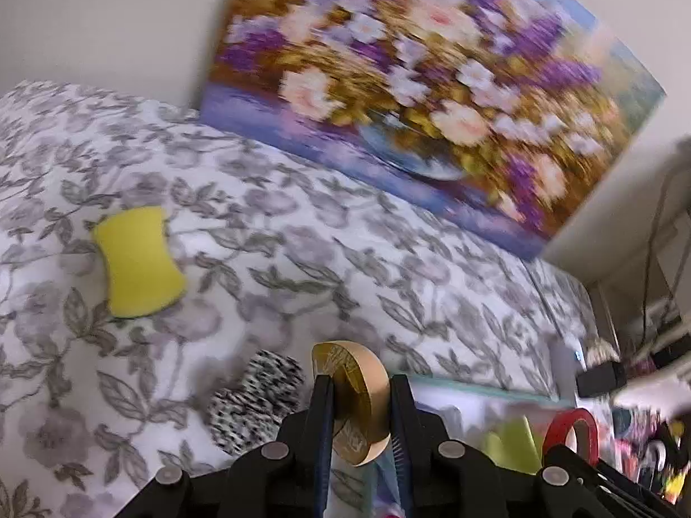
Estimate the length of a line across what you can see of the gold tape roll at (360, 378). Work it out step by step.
Actual span ≈ 4.5 cm
Edges: (342, 340), (373, 460)
Apparent span = sqrt((373 - 342)^2 + (460 - 340)^2) = 124 px
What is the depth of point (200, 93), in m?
0.45
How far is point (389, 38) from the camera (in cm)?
33.6
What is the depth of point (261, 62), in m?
0.37
